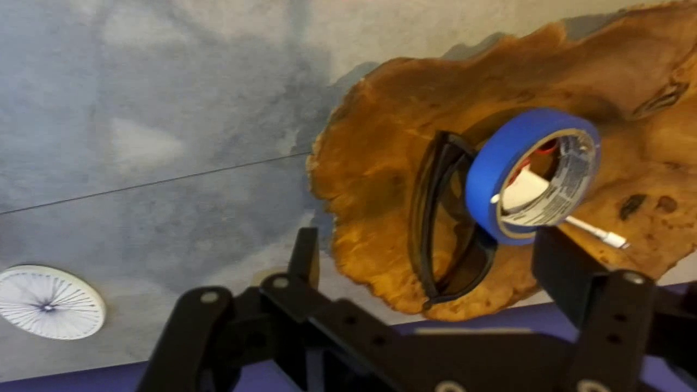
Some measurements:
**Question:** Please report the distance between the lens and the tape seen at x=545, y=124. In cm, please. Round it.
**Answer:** 26 centimeters

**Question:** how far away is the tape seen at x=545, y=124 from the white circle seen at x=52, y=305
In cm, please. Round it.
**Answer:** 47 centimeters

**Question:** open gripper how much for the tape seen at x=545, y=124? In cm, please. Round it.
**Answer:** 10 centimeters

